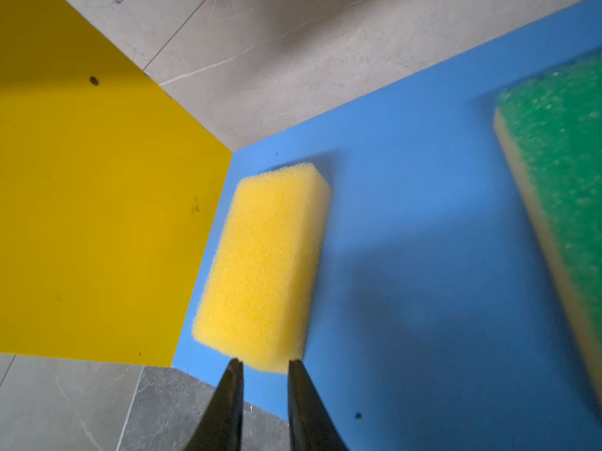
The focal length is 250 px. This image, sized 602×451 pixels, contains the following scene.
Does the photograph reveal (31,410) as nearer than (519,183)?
No

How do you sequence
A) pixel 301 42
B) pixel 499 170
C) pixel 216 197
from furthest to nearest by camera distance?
pixel 301 42 > pixel 216 197 > pixel 499 170

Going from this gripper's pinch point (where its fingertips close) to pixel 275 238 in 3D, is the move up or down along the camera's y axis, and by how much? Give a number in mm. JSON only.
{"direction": "up", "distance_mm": 43}

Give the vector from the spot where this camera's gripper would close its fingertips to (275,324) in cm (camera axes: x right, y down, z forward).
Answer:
(0.1, -0.4, 3.2)

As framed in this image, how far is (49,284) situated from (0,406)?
0.441 meters

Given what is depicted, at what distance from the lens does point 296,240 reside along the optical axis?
14.1cm

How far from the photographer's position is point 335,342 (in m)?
0.133

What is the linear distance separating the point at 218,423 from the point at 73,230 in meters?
0.155

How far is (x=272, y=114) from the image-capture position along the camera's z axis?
44.6 cm

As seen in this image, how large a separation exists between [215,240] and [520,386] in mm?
202

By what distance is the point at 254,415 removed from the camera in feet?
0.956

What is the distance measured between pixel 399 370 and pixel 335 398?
0.032 meters

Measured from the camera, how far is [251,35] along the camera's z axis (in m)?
0.335

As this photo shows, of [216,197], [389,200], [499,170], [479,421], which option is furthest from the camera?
[216,197]

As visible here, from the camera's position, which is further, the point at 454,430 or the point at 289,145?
the point at 289,145

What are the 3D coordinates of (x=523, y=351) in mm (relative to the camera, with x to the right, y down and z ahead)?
(76, 41, 101)

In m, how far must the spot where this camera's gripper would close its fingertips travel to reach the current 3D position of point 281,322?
0.034

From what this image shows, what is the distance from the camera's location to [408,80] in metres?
0.179

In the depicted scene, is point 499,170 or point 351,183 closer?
point 499,170

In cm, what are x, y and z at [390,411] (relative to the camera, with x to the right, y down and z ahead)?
(3.6, 7.2, 11.1)

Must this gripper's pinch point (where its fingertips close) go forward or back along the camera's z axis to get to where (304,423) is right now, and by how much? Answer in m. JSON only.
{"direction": "back", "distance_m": 0.029}

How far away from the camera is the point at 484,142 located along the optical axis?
0.137 m

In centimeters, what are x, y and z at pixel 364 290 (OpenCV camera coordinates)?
(3.1, 3.2, 13.7)

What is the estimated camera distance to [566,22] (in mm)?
141

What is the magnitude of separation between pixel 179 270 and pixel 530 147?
0.220 metres

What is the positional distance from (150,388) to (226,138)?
17.97 inches

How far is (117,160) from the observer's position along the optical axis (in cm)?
16.9
